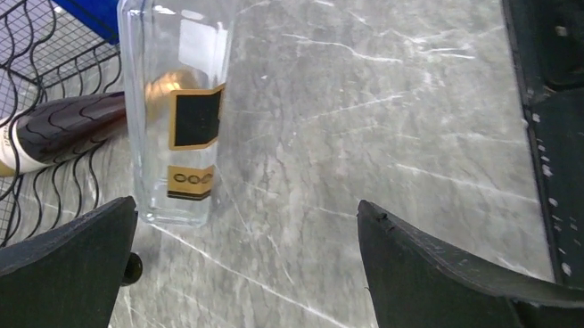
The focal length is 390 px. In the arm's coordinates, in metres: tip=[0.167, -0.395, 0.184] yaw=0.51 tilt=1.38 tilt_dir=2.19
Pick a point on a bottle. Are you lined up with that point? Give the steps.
Bottle: pixel (176, 5)
Spot straight below the gripper: (365, 278)
Error right in the picture: about -0.037 m
Error up in the picture: about 0.116 m
Picture right, in the arm's axes = (cos(yaw), sin(yaw)) = (cos(0.51), sin(0.51)) = (0.873, 0.488)
Picture up, in the arm's axes = (-sin(yaw), cos(yaw)) = (-0.488, 0.873)
Move = error right * picture right + error up * picture up = -0.037 * (0.873, 0.488) + 0.116 * (-0.488, 0.873) = (-0.089, 0.083) m
Target = tip + move = (0.167, -0.395) + (-0.089, 0.083) = (0.078, -0.312) m
Length of the move = sqrt((-0.089)^2 + 0.083^2) = 0.122 m
Lined up (within 0.02 m)? 0.122 >= 0.02, so no
